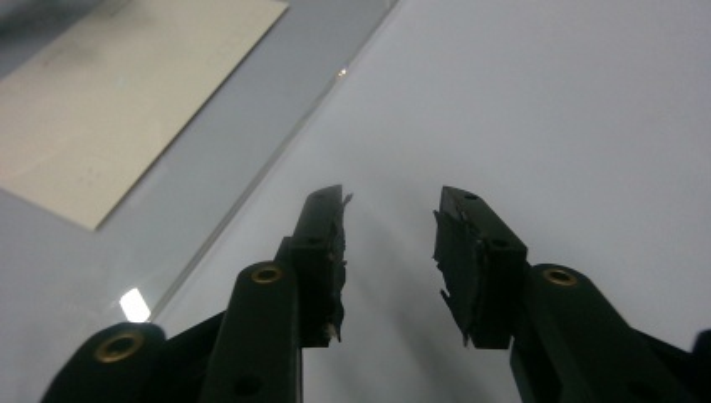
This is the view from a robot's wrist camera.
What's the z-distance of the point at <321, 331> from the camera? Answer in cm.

7.6cm

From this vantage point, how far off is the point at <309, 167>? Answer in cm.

17.8cm

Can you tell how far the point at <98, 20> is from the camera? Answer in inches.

9.9in

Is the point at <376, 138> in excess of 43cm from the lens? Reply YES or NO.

NO

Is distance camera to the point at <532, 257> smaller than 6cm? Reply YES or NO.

NO

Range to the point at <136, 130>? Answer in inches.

7.7in

